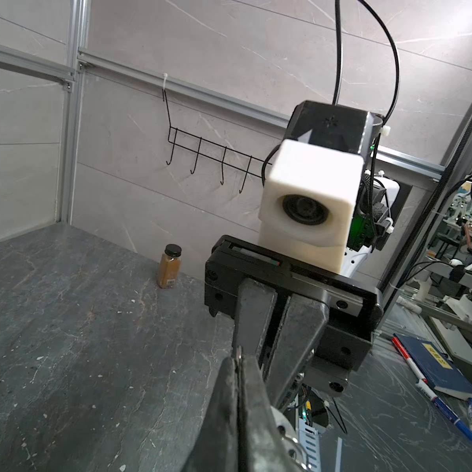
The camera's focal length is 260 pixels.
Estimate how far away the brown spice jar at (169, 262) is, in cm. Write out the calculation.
Physical size: about 11.5 cm
Edge pixels: (164, 288), (174, 244)
Size in pixels = sqrt((174 - 164)^2 + (288 - 244)^2) = 45 px
Distance from the camera = focal length * physical size / size in pixels = 260 * 11.5 / 45 = 66.4 cm
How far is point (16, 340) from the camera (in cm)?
46.2
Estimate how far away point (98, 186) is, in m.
0.856
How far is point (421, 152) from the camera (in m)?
0.642
